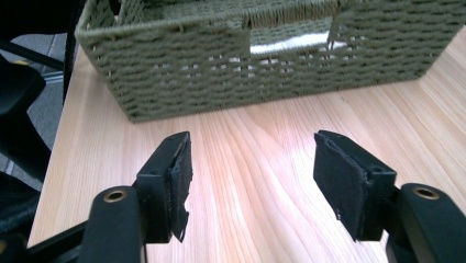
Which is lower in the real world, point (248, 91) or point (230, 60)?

Point (248, 91)

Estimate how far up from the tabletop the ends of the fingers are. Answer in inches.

5.1 inches

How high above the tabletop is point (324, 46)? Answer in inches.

2.7 inches

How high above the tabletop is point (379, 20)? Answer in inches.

3.5 inches

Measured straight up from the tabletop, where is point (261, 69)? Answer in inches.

2.0 inches

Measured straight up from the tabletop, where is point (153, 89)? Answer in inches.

1.8 inches

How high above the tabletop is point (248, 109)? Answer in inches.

0.0 inches

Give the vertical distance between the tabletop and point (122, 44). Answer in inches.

3.9 inches

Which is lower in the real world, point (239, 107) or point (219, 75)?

Point (239, 107)

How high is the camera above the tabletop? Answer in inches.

9.0 inches

